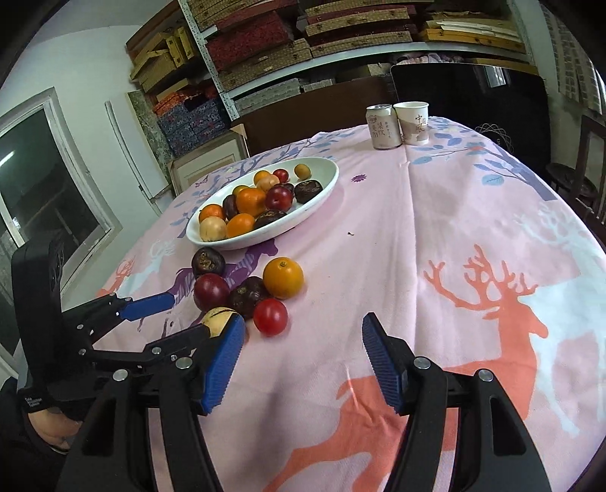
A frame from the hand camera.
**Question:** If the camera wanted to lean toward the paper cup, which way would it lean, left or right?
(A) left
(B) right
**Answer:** B

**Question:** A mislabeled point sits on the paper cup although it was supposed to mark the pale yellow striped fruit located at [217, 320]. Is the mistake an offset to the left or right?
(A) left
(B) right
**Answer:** B

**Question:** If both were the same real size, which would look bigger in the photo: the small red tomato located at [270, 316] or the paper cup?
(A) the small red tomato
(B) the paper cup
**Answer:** A

